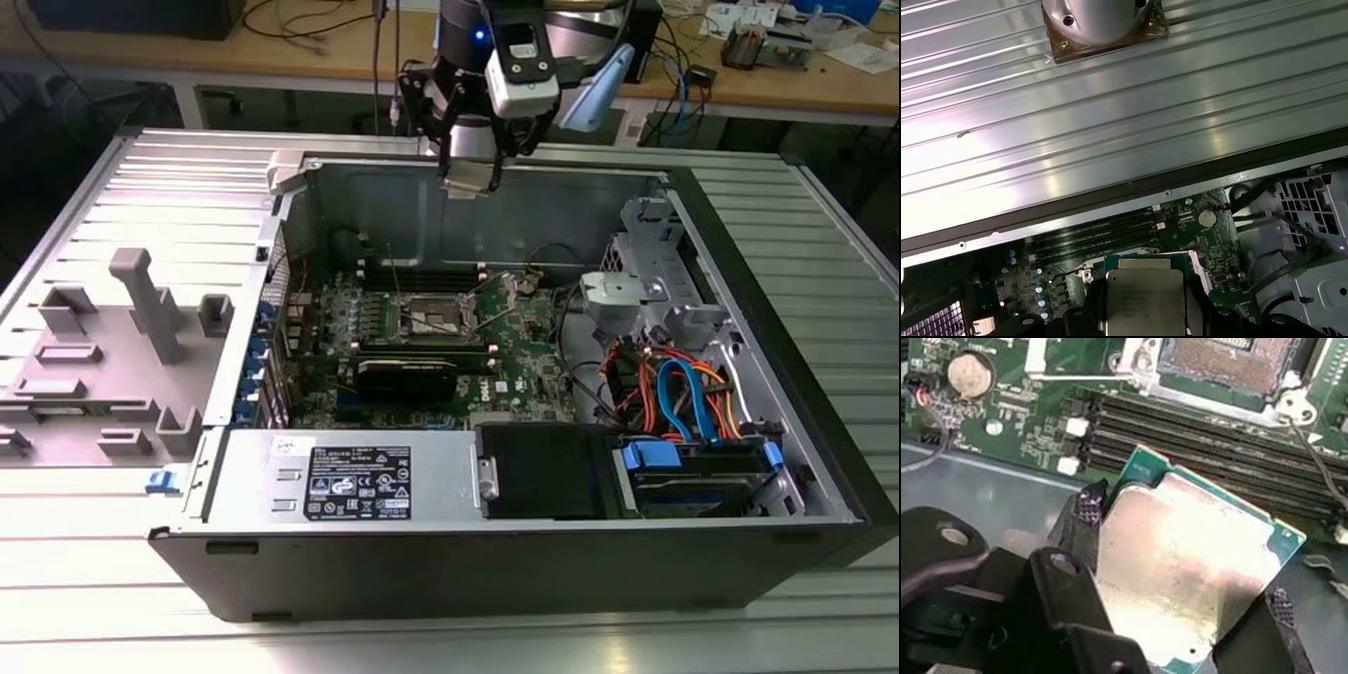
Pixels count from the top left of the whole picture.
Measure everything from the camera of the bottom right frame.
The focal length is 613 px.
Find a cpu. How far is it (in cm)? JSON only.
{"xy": [1183, 580], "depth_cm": 15.0}
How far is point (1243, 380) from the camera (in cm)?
28.4
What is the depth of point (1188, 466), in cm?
31.0
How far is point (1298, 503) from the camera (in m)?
0.32
